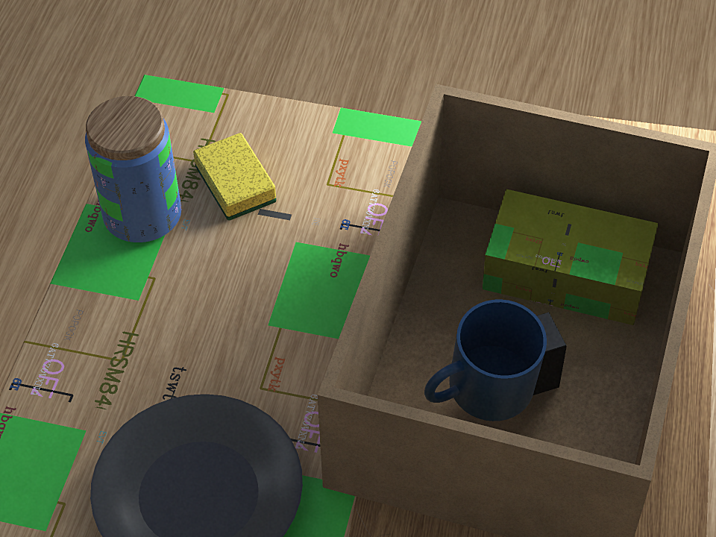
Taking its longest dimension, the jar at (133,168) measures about 0.17 meters.
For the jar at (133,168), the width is 0.09 meters.
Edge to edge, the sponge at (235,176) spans 0.07 meters.
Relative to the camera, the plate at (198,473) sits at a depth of 1.47 meters.
